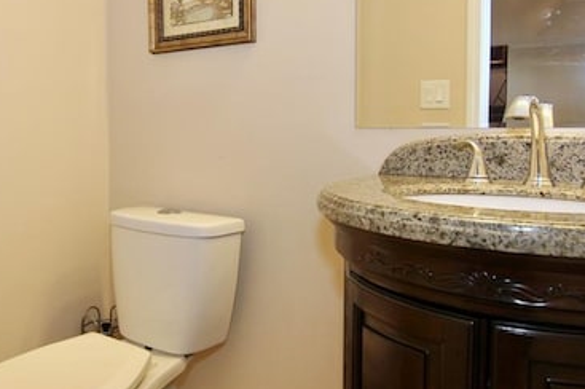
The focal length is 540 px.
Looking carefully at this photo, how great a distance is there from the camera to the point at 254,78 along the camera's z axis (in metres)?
1.51

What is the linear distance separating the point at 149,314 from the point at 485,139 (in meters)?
0.97

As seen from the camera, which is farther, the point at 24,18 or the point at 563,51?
the point at 24,18

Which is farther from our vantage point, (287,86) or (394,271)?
(287,86)

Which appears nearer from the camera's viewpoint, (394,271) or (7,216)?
(394,271)

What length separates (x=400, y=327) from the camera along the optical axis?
0.83 meters

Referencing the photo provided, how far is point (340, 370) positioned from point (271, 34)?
916mm

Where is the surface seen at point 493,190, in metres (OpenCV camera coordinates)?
(0.38, -0.01, 1.09)

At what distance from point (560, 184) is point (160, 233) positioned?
941 mm

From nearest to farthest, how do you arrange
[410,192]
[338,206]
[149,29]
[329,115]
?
1. [338,206]
2. [410,192]
3. [329,115]
4. [149,29]

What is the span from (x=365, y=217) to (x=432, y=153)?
0.52 m

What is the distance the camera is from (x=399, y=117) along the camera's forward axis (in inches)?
54.0

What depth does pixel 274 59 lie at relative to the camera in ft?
4.81

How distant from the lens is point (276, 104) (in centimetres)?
148

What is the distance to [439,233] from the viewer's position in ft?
2.32

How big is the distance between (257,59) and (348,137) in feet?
1.16

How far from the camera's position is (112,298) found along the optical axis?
6.13 feet

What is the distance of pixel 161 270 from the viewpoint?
143cm

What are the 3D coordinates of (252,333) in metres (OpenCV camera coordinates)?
(-0.12, 0.40, 1.58)

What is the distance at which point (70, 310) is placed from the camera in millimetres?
1743

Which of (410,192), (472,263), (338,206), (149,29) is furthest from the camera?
(149,29)

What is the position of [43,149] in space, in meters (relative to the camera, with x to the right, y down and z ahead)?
(-0.78, -0.14, 1.61)

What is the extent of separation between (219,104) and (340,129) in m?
0.40
